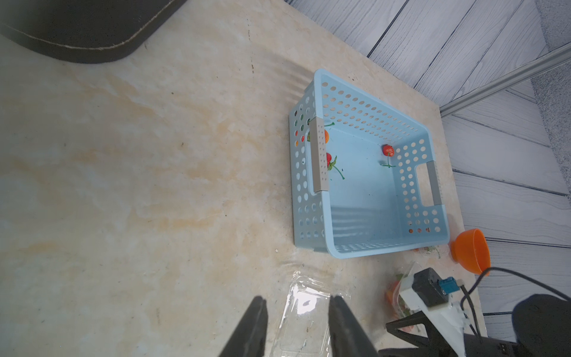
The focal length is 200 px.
<question>Distance, point (172, 218) to the orange bowl at (470, 250)?
a) 42.8 centimeters
b) 89.9 centimeters
c) 62.1 centimeters
d) 29.6 centimeters</question>
<answer>c</answer>
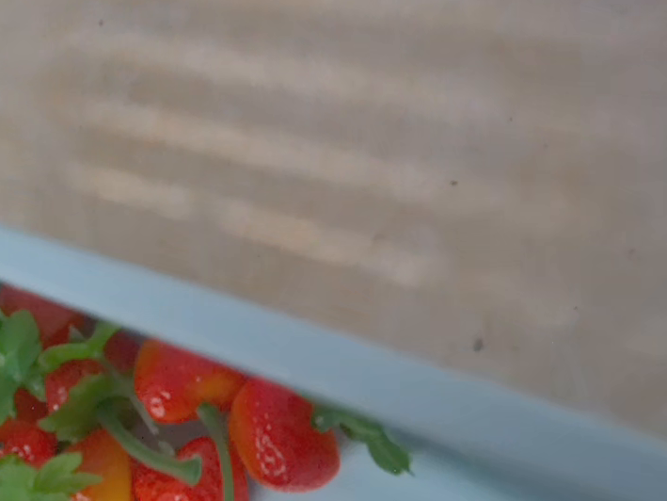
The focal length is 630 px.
<question>Distance, the strawberries at (281, 438) to point (627, 184)?
a) 17.6 centimeters
b) 3.7 centimeters
c) 8.0 centimeters</question>
<answer>c</answer>
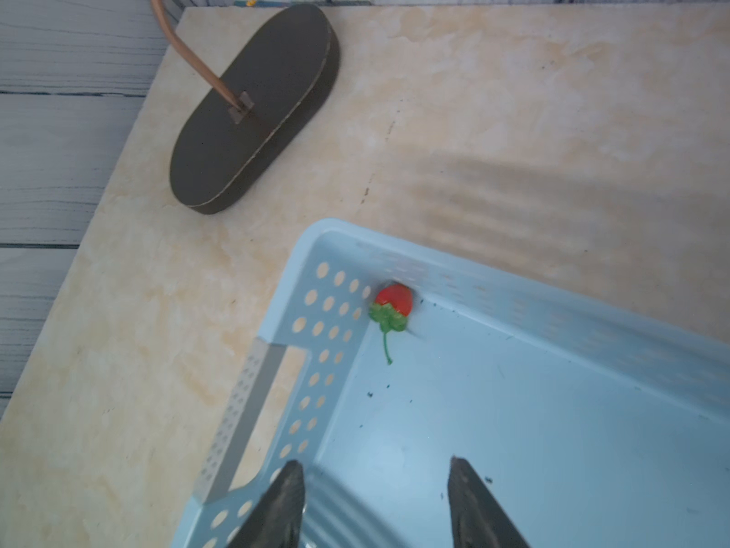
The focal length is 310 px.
<question>Distance, the strawberry at (393, 302) to the basket at (320, 327)?
a) 5.1 centimeters
b) 2.6 centimeters</question>
<answer>a</answer>
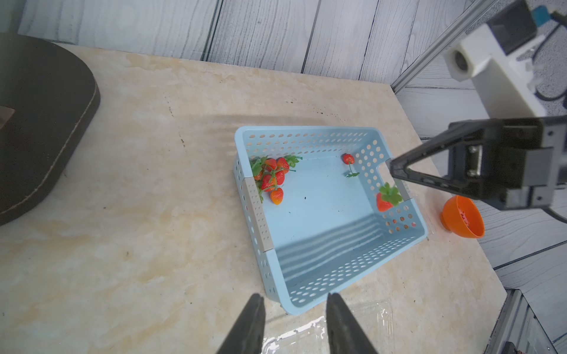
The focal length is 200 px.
<question>Distance, point (438, 207) to point (485, 149)?
a) 5.2 centimeters
b) 22.6 centimeters
c) 47.0 centimeters
d) 10.8 centimeters</question>
<answer>c</answer>
